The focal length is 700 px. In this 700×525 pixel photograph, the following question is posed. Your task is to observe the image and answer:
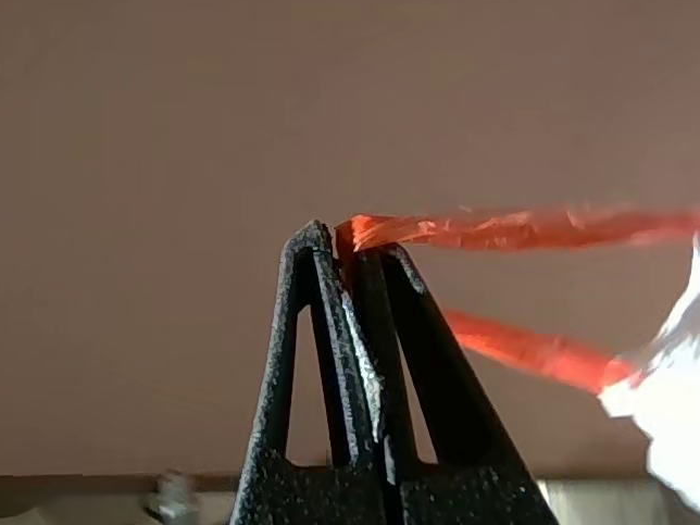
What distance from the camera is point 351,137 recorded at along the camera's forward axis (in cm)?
72.3

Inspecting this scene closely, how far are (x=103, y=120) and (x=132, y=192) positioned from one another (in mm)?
76

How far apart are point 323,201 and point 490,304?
0.218m

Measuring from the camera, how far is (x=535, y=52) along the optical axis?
2.484ft

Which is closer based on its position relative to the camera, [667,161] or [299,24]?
[299,24]

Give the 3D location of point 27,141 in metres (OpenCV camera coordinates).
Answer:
(-0.315, -0.118, 0.658)

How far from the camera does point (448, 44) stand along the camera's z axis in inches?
28.60

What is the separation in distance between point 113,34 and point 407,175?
1.075 ft

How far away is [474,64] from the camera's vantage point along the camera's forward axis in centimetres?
73.9

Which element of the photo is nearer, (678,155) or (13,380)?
(13,380)

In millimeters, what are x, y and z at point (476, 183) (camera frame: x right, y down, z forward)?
(136, -87, 774)

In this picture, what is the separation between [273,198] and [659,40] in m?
0.460

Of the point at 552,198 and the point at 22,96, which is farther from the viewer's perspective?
the point at 552,198

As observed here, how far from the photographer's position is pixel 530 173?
788 millimetres

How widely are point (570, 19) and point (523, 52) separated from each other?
0.063 metres

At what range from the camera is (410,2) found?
0.706 metres

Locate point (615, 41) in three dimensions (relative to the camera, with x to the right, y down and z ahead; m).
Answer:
(0.286, -0.239, 0.781)

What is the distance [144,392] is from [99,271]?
0.137m

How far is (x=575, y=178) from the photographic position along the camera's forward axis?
0.803 metres

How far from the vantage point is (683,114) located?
82.2 cm

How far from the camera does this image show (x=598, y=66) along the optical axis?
781 mm
